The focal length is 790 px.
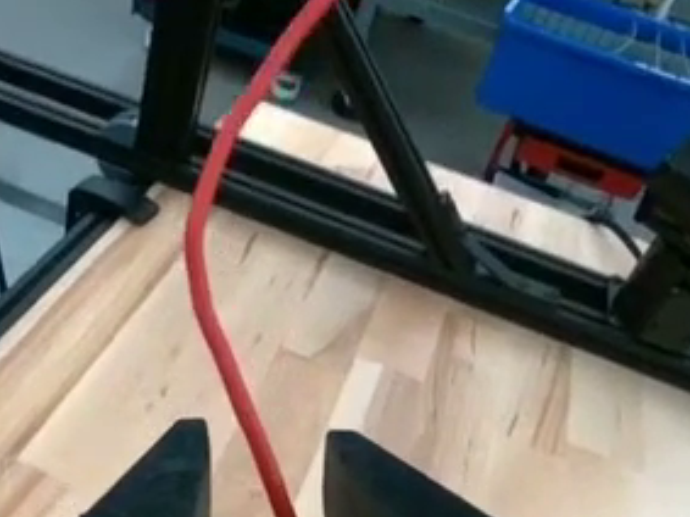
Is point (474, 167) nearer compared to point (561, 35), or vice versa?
point (561, 35)

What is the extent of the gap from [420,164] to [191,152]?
175 mm

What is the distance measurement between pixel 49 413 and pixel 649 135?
5.743 feet

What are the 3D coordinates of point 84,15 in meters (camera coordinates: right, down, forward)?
(-0.872, -0.812, 2.587)

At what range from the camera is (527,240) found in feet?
2.16

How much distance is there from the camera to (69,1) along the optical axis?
2.67 m

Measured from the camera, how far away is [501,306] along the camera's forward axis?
0.56 metres

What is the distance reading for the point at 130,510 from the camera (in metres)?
0.07

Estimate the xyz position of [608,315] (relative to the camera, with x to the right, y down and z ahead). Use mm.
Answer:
(174, 41, 576)

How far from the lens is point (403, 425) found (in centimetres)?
45.3

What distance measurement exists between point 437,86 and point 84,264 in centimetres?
245.3

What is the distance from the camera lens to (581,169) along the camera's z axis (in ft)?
6.79

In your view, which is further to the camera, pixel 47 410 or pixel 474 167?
pixel 474 167

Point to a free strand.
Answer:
(225,364)

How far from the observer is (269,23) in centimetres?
250.7

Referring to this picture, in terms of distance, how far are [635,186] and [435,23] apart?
2.684ft

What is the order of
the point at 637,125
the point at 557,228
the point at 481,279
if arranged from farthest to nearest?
the point at 637,125 → the point at 557,228 → the point at 481,279

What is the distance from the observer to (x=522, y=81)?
1923 mm
